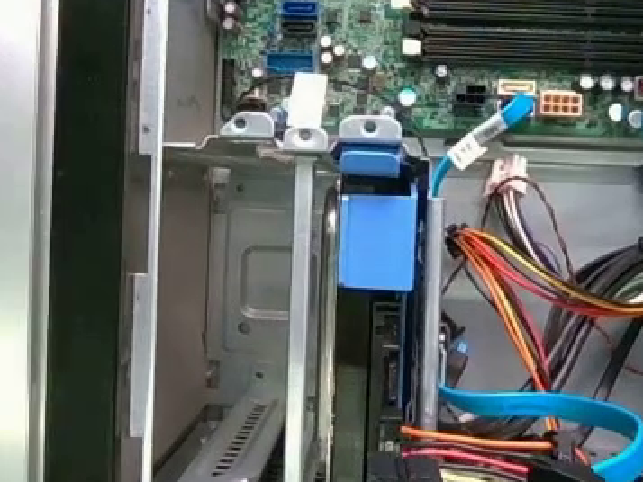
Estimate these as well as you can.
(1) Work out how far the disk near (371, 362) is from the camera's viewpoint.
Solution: 207 mm
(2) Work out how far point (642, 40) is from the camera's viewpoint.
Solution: 320 mm
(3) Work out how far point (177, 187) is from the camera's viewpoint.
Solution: 301 mm
